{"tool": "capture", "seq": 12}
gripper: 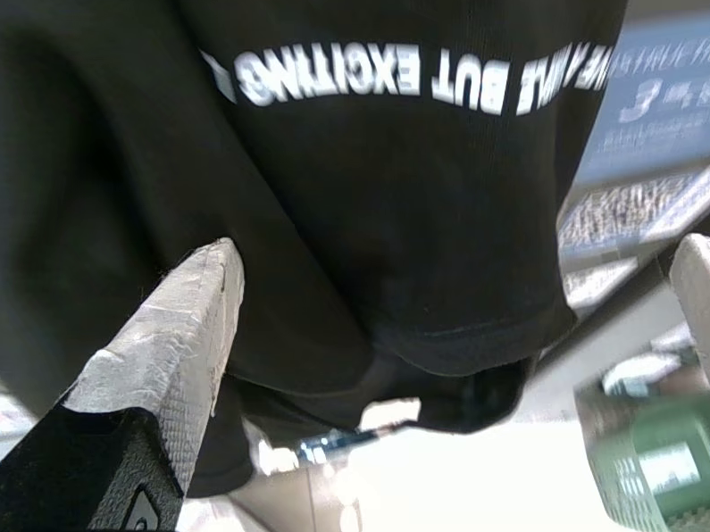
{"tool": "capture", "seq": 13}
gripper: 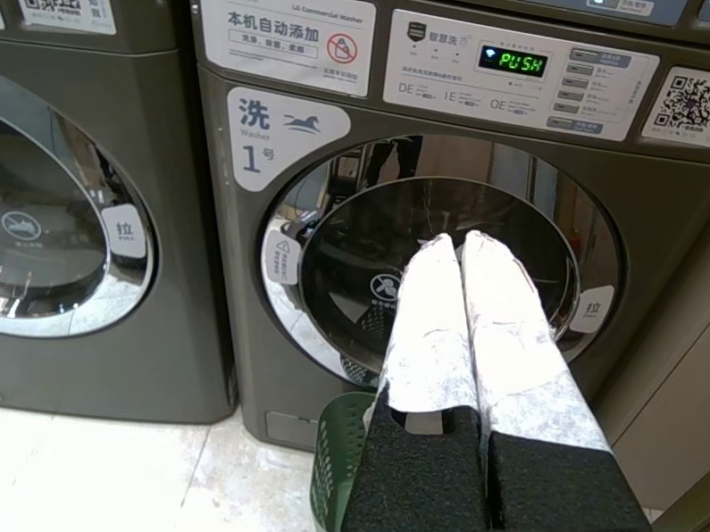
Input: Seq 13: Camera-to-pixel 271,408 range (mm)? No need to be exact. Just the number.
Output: 1168
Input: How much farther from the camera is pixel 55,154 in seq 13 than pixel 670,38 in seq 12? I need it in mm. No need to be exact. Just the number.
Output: 649
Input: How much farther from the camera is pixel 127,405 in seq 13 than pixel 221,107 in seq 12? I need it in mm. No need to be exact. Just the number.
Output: 1108
